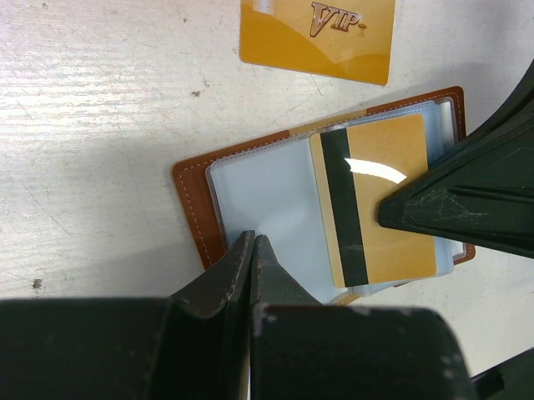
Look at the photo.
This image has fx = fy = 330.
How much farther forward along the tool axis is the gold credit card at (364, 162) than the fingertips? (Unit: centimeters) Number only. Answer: 3.8
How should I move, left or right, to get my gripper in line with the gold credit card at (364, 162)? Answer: right
